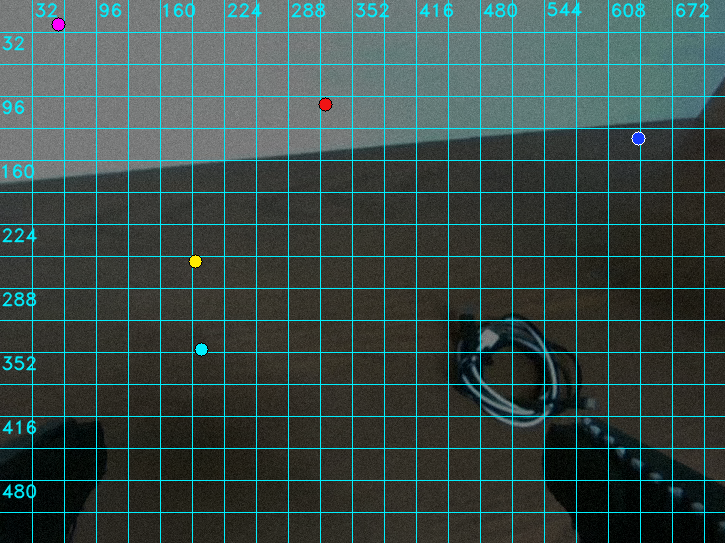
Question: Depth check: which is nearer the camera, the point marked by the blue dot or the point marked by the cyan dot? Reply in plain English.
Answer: It's the point marked by the cyan dot.

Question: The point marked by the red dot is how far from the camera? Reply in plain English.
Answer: Maybe 25.8 inches.

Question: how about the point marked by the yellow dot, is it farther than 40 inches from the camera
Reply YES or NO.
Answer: NO

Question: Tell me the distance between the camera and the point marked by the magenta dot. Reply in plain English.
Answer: Looks like 18.6 inches.

